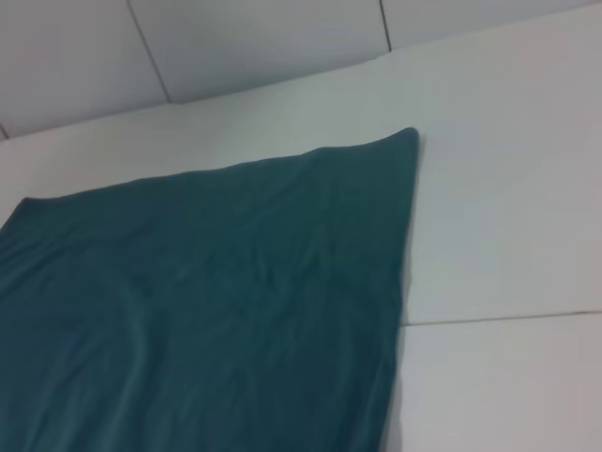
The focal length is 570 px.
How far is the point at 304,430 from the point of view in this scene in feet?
1.083

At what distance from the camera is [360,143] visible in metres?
0.638

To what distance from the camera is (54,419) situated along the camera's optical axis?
0.404 m

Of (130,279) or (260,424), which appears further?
(130,279)

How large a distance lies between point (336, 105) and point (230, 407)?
49.4cm

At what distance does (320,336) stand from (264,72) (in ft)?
2.064

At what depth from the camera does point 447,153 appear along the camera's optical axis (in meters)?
0.562

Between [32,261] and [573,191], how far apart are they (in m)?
0.543

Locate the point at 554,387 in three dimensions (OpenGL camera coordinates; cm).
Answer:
(13.4, -8.6, -31.1)

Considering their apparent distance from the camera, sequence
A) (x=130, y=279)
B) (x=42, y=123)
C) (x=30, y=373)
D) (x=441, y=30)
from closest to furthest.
1. (x=30, y=373)
2. (x=130, y=279)
3. (x=441, y=30)
4. (x=42, y=123)

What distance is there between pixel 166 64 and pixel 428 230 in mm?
659

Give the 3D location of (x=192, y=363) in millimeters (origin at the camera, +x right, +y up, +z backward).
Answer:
(-82, -97, -410)

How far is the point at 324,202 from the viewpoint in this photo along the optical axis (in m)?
0.545

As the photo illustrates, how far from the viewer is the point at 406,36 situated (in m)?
0.849

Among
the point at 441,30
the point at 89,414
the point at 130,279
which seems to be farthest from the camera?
the point at 441,30

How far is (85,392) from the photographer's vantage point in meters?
0.419

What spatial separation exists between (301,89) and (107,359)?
0.538 metres

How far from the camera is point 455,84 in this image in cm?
70.1

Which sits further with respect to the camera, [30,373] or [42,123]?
[42,123]

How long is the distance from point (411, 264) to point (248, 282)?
135 mm

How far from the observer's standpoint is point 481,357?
0.342m

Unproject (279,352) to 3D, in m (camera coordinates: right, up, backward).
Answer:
(-0.018, -0.085, -0.392)

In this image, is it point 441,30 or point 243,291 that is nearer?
point 243,291
